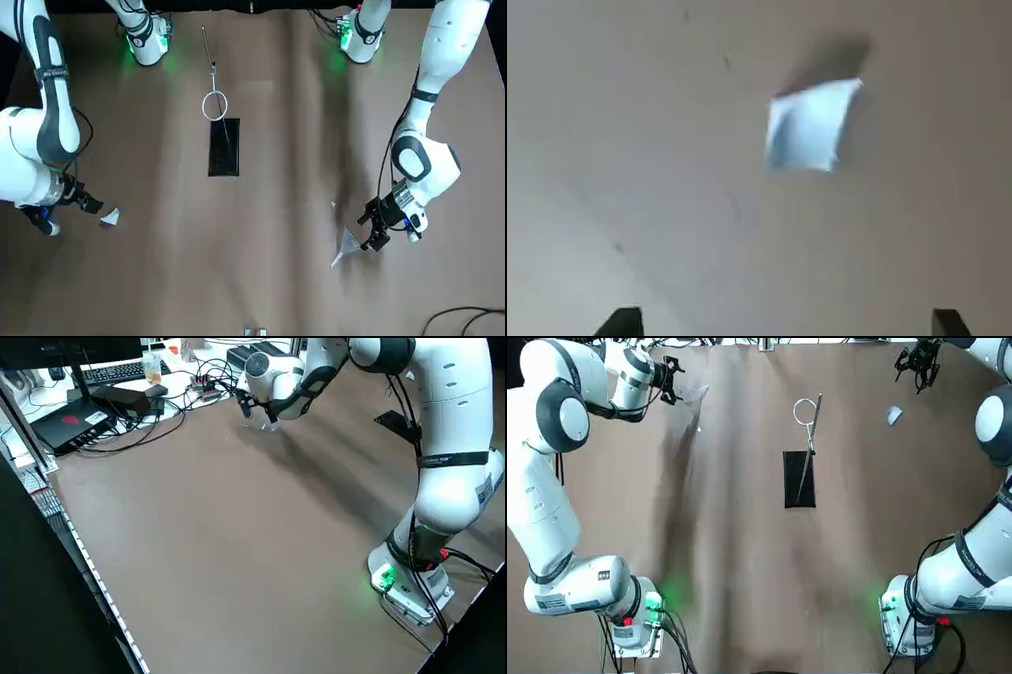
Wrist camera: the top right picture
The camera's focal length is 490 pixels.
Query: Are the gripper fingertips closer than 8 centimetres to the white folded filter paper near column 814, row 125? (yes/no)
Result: No.
